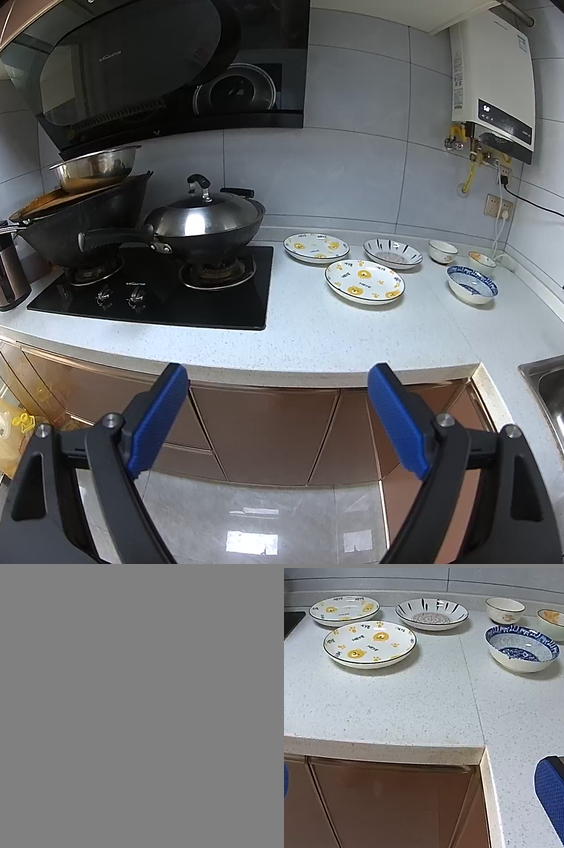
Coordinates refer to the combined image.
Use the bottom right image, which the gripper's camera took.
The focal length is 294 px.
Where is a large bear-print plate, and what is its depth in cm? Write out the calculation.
Pixel: (369, 643)
Opposite edges: (322, 645), (416, 645)
Span in the image = 416 - 322 = 94 px
True span ≈ 20.8 cm
Distance from the camera = focal length × true span / span in the image = 294 × 20.8 / 94 = 65.1 cm
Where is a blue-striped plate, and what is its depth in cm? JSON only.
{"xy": [432, 614], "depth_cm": 84.7}
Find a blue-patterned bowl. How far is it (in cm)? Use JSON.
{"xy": [522, 648], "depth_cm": 66.5}
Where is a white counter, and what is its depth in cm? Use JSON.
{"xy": [386, 706], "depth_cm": 49.6}
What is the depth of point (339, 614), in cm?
83.5
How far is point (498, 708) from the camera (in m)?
0.497
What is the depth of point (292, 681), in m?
0.548
